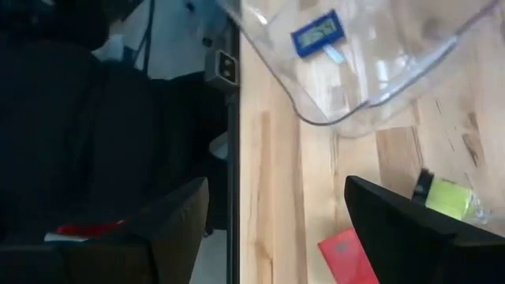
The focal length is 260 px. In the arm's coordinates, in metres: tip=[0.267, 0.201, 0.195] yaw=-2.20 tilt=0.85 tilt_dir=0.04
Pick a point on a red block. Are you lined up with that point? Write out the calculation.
Red block: pixel (346, 254)
Where the gripper would land if it went straight down: (378, 201)
Gap right in the image ≈ -0.029 m
Gap up in the image ≈ -0.049 m
Image right, in the arm's axes = (cos(yaw), sin(yaw)) = (cos(-2.20), sin(-2.20)) = (-0.589, -0.808)
Image up, in the arm's axes = (-sin(yaw), cos(yaw)) = (0.808, -0.589)
Move = gap right * image right + gap up * image up = -0.029 * (-0.589, -0.808) + (-0.049) * (0.808, -0.589) = (-0.023, 0.052) m
Goal = tip + move = (0.267, 0.201) + (-0.023, 0.052) = (0.244, 0.253) m
Length of the move = sqrt((-0.023)^2 + 0.052^2) = 0.057 m
Lined up (within 0.02 m)? 0.057 >= 0.02, so no
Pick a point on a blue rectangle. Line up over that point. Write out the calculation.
Blue rectangle: pixel (317, 31)
Where the gripper would land if it went straight down: (378, 201)
Gap right in the image ≈ -0.042 m
Gap up in the image ≈ 0.211 m
Image right, in the arm's axes = (cos(yaw), sin(yaw)) = (cos(-2.20), sin(-2.20)) = (-0.589, -0.808)
Image up, in the arm's axes = (-sin(yaw), cos(yaw)) = (0.808, -0.589)
Move = gap right * image right + gap up * image up = -0.042 * (-0.589, -0.808) + 0.211 * (0.808, -0.589) = (0.195, -0.090) m
Goal = tip + move = (0.267, 0.201) + (0.195, -0.090) = (0.462, 0.111) m
Length of the move = sqrt(0.195^2 + (-0.090)^2) = 0.215 m
Already lined up (within 0.02 m)? 0.215 >= 0.02, so no
